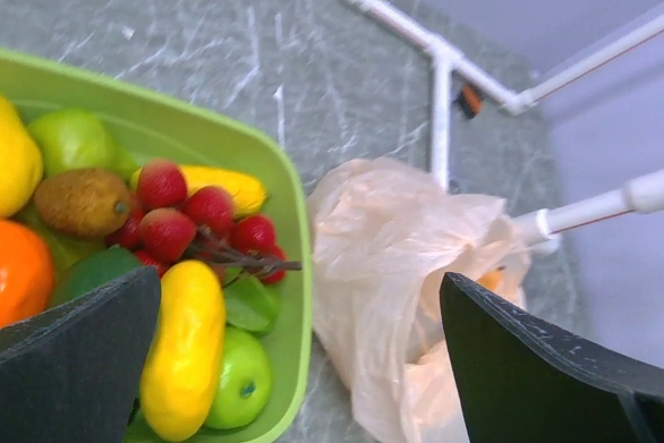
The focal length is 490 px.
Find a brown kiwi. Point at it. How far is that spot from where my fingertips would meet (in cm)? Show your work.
Where the fingertips would meet: at (299, 280), depth: about 14.9 cm
Brown kiwi: at (85, 198), depth: about 31.9 cm
Forward = object depth - fingertip depth = 31.9 - 14.9 = 17.0 cm
Right of the fingertips: about -14.7 cm
Down from the fingertips: about -3.3 cm
Distance = sqrt(forward^2 + right^2 + down^2) = sqrt(17.0^2 + (-14.7)^2 + (-3.3)^2) = 22.7 cm
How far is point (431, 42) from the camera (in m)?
0.772
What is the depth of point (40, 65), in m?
0.357
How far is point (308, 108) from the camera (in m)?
0.611
